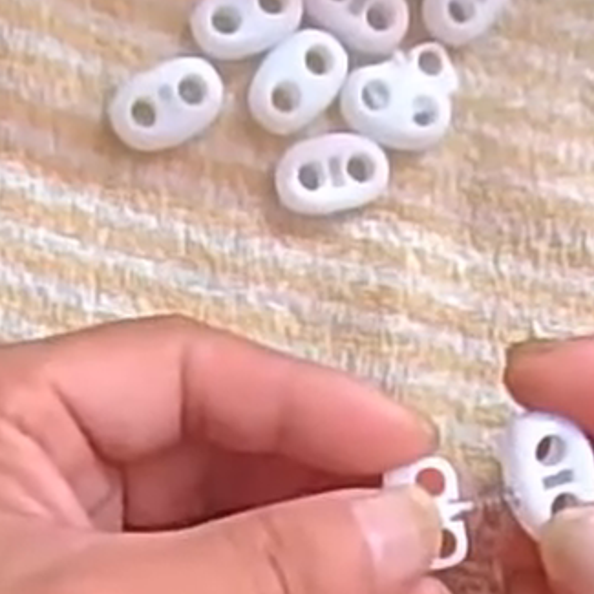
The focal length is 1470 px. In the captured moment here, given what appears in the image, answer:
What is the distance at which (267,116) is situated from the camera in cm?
28.7

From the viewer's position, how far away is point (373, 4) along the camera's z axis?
0.959ft

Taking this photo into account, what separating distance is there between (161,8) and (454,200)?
0.07 m

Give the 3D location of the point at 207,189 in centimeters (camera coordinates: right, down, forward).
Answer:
(-1.8, -2.1, 28.9)

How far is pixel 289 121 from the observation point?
28.8 centimetres

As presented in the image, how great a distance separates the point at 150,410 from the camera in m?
0.23

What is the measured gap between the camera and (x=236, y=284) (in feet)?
0.95

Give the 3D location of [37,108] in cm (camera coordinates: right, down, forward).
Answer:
(-5.0, -3.6, 27.8)

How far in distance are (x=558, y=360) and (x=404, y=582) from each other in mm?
45

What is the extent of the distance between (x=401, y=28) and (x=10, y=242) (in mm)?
88

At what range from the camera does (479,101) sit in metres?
0.30

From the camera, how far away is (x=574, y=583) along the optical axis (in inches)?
9.44

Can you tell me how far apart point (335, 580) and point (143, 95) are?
10.7 cm

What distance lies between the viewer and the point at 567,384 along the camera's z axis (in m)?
0.24

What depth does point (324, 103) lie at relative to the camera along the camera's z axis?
290 millimetres

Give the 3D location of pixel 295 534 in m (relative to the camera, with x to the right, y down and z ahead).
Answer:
(0.000, 0.036, 0.223)

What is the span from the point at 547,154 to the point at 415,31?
0.04 m
